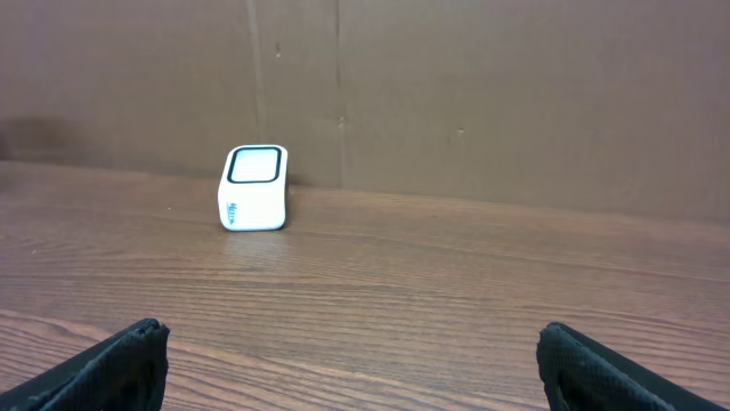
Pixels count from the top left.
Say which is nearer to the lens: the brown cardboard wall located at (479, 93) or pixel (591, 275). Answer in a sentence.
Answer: Weighing the brown cardboard wall located at (479, 93) against pixel (591, 275) for camera distance, the nearer is pixel (591, 275).
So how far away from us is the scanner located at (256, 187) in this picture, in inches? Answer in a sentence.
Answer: The distance between the camera and the scanner located at (256, 187) comes out to 19.8 inches.
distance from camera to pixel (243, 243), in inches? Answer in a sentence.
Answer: From the look of it, pixel (243, 243) is 19.1 inches from the camera.
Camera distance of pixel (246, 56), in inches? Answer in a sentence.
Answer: Pixel (246, 56) has a depth from the camera of 23.6 inches.
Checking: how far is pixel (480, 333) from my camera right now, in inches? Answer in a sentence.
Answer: Pixel (480, 333) sits 13.6 inches from the camera.
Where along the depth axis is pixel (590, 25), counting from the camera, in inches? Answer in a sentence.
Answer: Pixel (590, 25) appears at a camera distance of 19.1 inches.
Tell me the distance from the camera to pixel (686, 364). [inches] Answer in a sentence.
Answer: The image puts pixel (686, 364) at a depth of 12.4 inches.
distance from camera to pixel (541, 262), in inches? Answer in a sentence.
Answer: Measured from the camera, pixel (541, 262) is 17.8 inches away.
